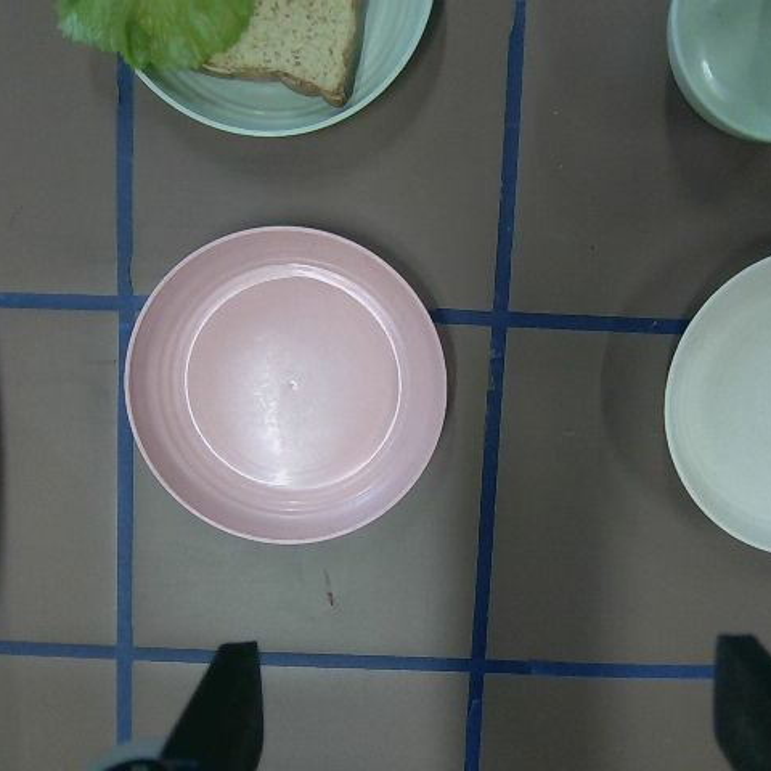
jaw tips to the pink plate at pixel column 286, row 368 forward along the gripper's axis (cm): 33.8
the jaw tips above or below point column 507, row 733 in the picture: above
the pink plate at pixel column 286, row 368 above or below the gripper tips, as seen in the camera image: above
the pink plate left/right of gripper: left
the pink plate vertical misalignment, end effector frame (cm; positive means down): -3.3
